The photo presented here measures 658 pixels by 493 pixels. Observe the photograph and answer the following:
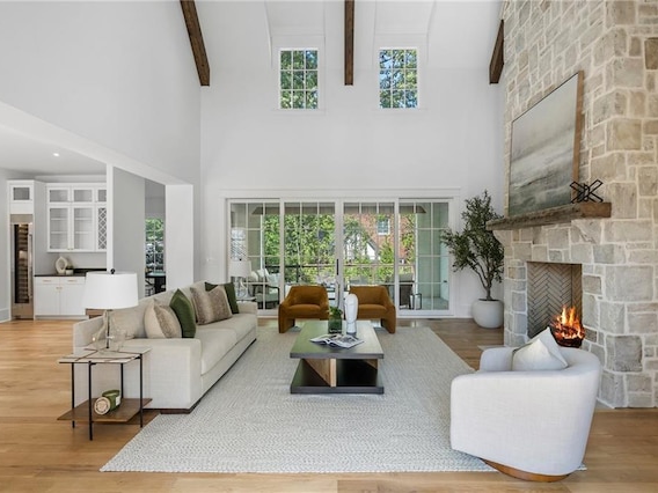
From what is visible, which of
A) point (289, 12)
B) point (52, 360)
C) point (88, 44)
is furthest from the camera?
point (289, 12)

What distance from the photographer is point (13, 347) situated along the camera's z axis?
5356 mm

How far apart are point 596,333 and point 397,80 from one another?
5430 millimetres

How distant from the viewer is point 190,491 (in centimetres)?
221

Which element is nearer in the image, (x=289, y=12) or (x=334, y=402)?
(x=334, y=402)

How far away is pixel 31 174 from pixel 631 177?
30.2 ft

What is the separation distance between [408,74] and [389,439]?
6.36 metres

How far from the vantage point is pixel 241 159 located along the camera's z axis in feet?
23.9

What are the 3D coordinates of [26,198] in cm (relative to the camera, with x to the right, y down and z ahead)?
(-541, -86, 745)

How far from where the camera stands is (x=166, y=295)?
4.46m

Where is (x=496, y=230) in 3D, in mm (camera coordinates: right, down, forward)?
(2157, -202, 5229)

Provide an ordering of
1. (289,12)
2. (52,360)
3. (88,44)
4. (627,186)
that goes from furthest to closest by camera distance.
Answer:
1. (289,12)
2. (52,360)
3. (88,44)
4. (627,186)

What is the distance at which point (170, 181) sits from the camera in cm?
660

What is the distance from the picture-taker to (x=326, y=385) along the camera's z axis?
3566 millimetres

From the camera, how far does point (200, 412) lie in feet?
10.5

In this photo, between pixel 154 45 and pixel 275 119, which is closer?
pixel 154 45

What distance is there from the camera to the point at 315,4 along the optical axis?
6745mm

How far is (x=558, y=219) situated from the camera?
3.49 meters

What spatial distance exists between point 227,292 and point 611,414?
13.6 feet

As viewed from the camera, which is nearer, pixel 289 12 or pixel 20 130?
pixel 20 130

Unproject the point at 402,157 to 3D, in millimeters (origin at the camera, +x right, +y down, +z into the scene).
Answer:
(1292, -1554, 7156)

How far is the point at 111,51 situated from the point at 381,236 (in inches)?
187

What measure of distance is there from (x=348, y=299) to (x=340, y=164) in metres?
3.51
